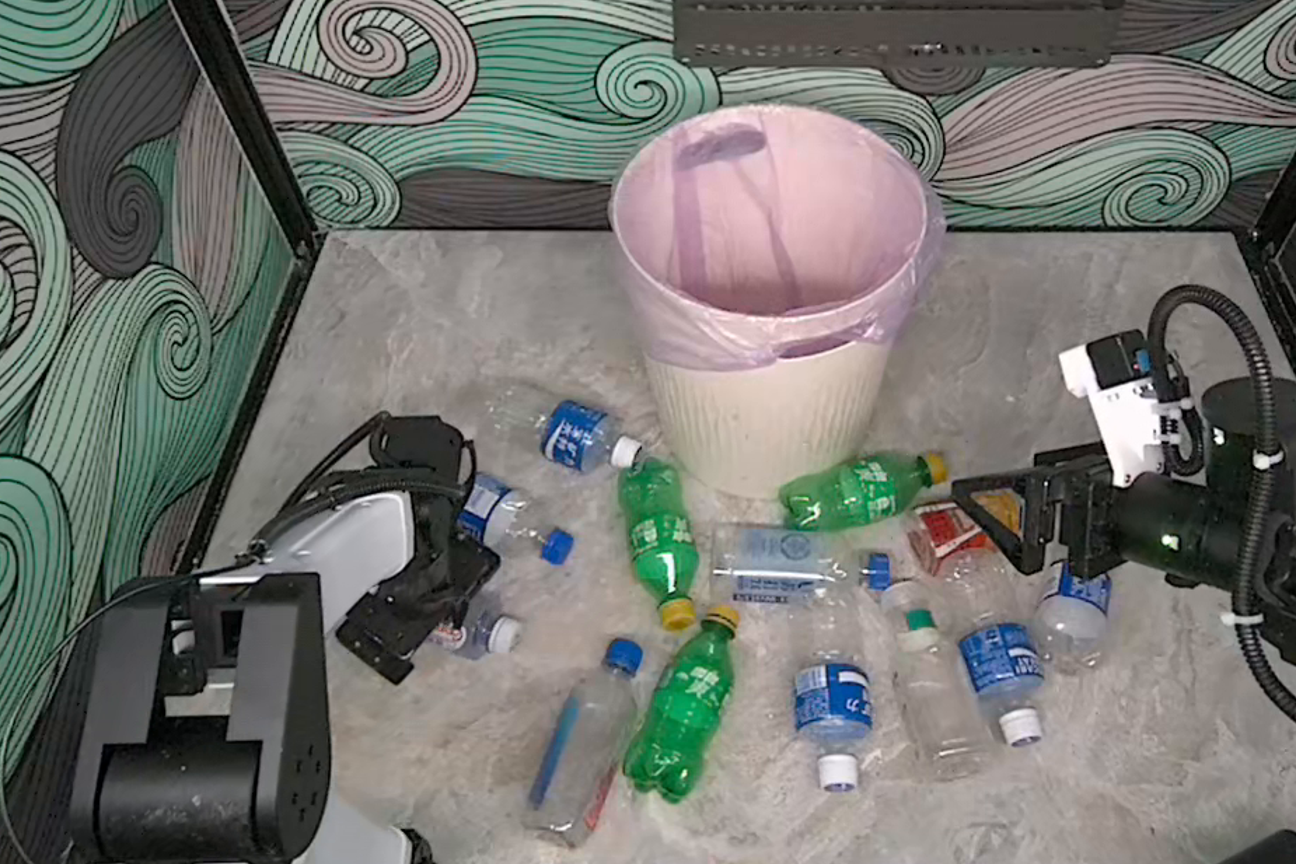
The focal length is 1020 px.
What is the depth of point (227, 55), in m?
1.060
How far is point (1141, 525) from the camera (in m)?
0.609
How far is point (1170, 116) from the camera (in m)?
1.163
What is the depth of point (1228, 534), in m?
0.571
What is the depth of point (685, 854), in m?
0.800
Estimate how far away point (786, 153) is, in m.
0.960
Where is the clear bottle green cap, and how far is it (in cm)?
(942, 717), 86.9 cm
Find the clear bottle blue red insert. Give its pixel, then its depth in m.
(575, 772), 0.835 m
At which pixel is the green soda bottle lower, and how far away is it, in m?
(690, 703), 0.816 m
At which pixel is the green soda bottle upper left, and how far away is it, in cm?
(649, 486), 98.3 cm
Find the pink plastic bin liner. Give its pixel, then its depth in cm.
(746, 235), 102.3 cm
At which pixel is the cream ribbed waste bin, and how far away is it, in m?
(743, 433), 0.905 m
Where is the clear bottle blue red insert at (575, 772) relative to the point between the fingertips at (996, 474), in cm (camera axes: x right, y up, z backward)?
-31.6, -26.3, -12.0
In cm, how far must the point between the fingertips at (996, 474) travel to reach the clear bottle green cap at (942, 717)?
27.9
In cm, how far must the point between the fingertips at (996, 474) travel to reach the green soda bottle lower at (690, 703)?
31.4
